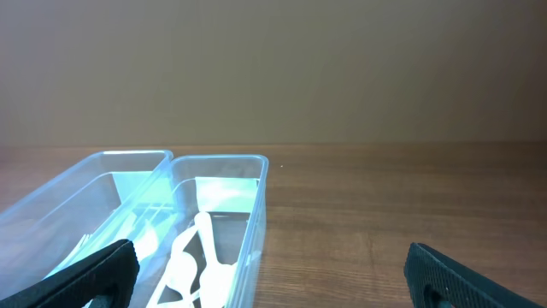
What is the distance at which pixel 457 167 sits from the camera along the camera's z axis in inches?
19.29

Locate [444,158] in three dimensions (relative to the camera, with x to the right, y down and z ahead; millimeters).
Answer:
(328, 11, 522)

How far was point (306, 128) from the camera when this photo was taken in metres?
0.604

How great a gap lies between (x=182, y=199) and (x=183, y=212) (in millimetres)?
22

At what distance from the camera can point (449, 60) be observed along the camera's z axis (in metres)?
0.504

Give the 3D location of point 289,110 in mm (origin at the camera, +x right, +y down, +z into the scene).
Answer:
(39, -89, 588)

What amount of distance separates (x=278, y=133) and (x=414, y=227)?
0.339 meters

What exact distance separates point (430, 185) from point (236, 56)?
419 mm

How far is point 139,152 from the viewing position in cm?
39.7

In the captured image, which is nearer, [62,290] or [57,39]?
[62,290]

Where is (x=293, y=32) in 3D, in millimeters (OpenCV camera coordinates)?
(42, -224, 512)

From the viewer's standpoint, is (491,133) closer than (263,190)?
No

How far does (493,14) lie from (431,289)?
0.573 m

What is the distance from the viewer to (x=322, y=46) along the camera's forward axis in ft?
1.700

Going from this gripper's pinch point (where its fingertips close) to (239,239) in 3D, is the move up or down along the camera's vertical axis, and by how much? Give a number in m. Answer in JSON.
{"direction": "down", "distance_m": 0.078}

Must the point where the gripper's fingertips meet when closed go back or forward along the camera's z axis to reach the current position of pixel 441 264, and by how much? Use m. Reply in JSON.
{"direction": "back", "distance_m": 0.019}

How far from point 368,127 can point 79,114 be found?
66.7cm

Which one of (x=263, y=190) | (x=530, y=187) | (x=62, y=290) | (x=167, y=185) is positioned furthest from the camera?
(x=530, y=187)

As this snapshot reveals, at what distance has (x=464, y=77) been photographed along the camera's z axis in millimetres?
515

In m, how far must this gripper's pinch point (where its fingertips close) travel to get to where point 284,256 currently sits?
0.254

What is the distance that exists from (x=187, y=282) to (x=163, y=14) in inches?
18.73

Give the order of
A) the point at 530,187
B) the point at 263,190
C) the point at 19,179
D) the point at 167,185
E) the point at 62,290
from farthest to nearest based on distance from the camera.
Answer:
1. the point at 19,179
2. the point at 530,187
3. the point at 167,185
4. the point at 263,190
5. the point at 62,290

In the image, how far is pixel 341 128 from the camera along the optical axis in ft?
1.948

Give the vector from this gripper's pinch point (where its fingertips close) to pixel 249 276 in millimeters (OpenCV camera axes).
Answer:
(-20, 82, 167)

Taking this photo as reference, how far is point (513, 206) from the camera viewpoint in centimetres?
38.7

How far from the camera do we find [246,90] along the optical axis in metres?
0.577
